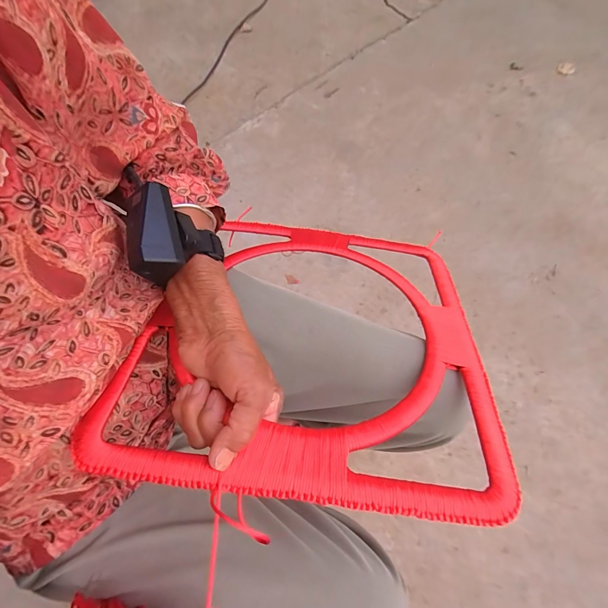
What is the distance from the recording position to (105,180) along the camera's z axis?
0.894 ft

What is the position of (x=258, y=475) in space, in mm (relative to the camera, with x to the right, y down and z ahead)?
(-31, 119, 232)

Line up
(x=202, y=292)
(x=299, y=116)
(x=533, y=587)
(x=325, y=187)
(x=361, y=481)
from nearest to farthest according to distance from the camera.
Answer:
(x=361, y=481)
(x=202, y=292)
(x=533, y=587)
(x=325, y=187)
(x=299, y=116)

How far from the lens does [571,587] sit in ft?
1.997

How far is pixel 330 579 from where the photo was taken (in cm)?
26.8

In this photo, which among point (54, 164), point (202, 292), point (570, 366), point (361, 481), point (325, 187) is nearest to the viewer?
point (54, 164)

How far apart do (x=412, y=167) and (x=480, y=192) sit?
0.665 ft

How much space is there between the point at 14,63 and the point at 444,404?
39.1 centimetres

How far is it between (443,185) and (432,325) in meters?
0.729

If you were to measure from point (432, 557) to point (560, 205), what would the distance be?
91.7cm

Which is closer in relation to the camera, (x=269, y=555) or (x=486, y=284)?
(x=269, y=555)

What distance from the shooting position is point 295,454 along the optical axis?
0.789 feet

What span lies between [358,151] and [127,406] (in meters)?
0.971

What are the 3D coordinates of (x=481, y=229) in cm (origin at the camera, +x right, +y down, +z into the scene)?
(46.5, -19.5, 87.6)

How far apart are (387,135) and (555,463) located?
962mm

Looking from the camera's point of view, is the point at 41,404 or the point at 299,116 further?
the point at 299,116

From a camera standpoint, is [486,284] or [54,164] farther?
[486,284]

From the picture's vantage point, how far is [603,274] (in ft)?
2.706

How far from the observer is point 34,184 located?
0.195m

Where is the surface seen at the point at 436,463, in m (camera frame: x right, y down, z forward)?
(0.273, 0.328, 0.689)

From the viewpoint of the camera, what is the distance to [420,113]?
103.4cm

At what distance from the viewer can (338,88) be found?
1.134m

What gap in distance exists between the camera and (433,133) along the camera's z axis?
1.017m
